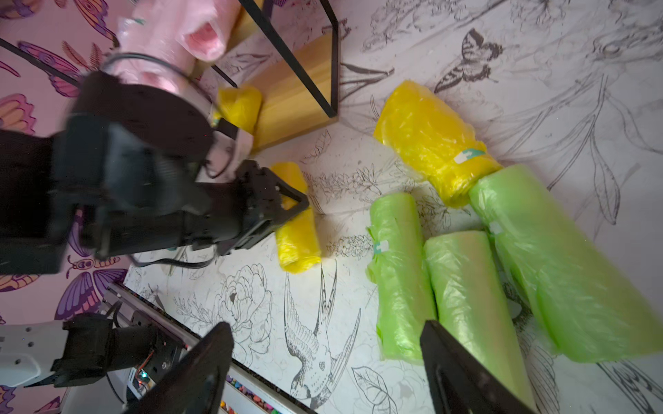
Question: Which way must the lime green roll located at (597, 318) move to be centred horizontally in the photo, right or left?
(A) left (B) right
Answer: A

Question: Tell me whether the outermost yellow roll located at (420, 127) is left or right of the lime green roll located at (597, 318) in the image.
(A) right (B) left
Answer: B

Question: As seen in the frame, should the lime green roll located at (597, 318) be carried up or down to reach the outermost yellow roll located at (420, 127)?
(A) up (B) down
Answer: A

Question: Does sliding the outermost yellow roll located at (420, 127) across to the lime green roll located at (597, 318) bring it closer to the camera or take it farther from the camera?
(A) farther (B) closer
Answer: B

